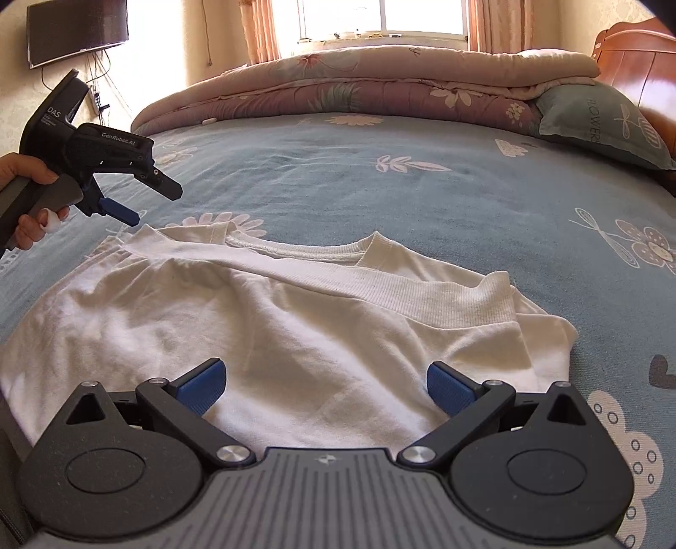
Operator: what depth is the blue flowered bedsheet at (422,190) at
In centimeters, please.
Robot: 35.8 cm.
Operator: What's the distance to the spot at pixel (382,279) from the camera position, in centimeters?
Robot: 21.5 cm.
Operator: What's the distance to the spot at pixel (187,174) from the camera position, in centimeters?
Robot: 49.2 cm.
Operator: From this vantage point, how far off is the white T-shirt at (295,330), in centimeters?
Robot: 16.5 cm.
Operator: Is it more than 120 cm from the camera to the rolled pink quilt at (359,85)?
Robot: No.
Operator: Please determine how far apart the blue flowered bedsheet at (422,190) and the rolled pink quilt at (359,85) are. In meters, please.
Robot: 0.651 m.
